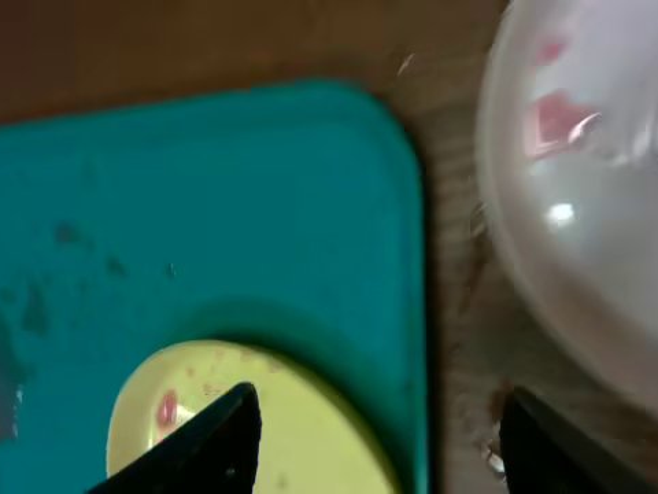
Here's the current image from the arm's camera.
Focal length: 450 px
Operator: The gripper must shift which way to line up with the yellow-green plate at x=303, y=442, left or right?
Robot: left
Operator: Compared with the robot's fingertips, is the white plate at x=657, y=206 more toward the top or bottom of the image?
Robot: top
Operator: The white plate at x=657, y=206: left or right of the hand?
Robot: right
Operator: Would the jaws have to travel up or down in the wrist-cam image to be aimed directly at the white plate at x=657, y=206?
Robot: up
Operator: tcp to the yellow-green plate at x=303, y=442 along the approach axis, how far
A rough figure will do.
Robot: 0.09 m
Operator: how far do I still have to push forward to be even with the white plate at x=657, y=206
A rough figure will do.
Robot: 0.07 m
